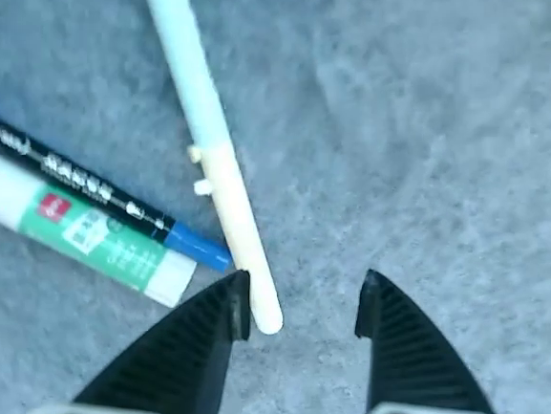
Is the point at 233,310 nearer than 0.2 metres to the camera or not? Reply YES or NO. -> YES
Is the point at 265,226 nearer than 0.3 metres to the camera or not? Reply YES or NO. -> YES
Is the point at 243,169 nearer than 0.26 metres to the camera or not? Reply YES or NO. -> YES
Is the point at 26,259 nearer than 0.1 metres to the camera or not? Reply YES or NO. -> NO
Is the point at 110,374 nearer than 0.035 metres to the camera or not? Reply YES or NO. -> NO
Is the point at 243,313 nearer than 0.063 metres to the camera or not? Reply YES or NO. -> NO
